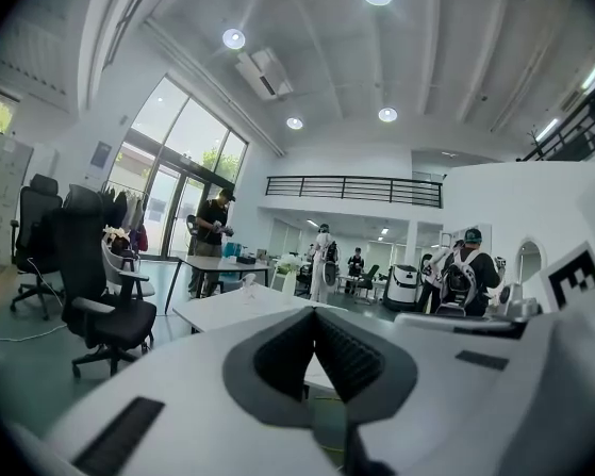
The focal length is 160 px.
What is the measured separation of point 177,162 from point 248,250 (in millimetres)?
3562

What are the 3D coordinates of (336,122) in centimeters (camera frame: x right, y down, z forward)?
(139.2, -421.3, 497.2)

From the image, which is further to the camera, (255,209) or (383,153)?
(255,209)

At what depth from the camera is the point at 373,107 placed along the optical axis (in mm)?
3933

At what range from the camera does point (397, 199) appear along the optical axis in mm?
4089

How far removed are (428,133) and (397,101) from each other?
1.44m

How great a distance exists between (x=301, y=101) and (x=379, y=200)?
4.08 metres

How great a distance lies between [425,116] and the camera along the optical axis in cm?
358.5

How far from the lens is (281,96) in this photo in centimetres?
412.9

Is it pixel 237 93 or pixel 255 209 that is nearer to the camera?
pixel 237 93

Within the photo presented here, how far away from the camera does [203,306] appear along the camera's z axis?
705mm

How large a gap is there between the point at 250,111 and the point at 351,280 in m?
5.78

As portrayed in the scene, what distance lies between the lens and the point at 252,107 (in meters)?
4.22

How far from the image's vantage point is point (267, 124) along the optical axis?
196.36 inches

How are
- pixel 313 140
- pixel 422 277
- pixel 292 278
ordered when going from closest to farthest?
pixel 292 278, pixel 422 277, pixel 313 140

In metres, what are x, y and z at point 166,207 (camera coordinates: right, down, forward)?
(-3.268, -0.724, 3.402)

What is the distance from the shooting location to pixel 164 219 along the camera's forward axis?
340.4cm

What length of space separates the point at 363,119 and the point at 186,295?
22.589ft

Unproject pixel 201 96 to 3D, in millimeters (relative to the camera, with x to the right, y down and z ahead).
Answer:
(-2616, -3677, 3055)

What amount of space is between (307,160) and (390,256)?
581.7cm

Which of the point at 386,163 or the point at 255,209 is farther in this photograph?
the point at 255,209

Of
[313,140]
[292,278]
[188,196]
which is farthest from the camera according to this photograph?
[313,140]

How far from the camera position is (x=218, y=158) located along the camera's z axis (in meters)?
4.34
